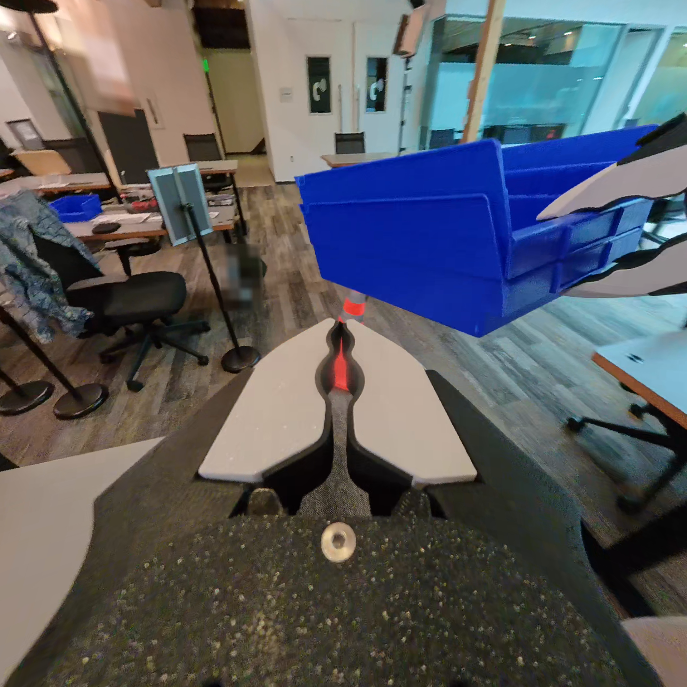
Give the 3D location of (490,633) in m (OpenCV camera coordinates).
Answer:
(0.020, 0.040, 0.040)

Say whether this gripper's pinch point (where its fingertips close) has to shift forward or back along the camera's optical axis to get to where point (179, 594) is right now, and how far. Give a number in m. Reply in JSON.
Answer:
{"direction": "back", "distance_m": 0.101}

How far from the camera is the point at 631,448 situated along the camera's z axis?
1397 mm

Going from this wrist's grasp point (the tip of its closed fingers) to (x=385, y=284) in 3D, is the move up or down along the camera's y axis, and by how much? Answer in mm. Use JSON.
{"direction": "up", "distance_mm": 50}

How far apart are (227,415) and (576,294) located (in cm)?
28.5

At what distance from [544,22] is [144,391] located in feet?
25.073

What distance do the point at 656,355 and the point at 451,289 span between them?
100.6 cm

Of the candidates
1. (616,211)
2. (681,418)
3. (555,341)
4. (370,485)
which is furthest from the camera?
(555,341)

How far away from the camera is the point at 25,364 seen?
189.0 centimetres

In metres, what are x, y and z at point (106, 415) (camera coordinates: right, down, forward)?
(-1.297, 0.395, 1.579)

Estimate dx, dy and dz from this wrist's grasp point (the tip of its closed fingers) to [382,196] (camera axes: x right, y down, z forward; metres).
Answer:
(0.033, -0.112, 0.096)

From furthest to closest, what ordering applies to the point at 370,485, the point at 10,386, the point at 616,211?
the point at 10,386 > the point at 616,211 > the point at 370,485

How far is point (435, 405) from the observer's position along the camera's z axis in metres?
0.082

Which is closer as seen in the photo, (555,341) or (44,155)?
(555,341)

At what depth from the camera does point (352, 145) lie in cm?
407.0

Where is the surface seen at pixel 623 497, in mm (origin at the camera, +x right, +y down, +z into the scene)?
(1152, 633, 1187)

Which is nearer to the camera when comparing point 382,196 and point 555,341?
point 382,196

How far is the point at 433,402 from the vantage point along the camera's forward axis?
0.272 ft

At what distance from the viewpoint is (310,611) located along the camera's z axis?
4.1 cm

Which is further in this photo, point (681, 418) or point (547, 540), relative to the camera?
point (681, 418)

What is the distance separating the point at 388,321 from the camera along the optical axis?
2266 mm

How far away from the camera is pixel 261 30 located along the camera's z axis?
15.527ft

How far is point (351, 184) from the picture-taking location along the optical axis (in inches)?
10.44

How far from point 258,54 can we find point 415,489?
277.51 inches

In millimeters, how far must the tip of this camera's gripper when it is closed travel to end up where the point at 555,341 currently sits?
2409

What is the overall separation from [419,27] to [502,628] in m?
3.211

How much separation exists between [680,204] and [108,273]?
5389 mm
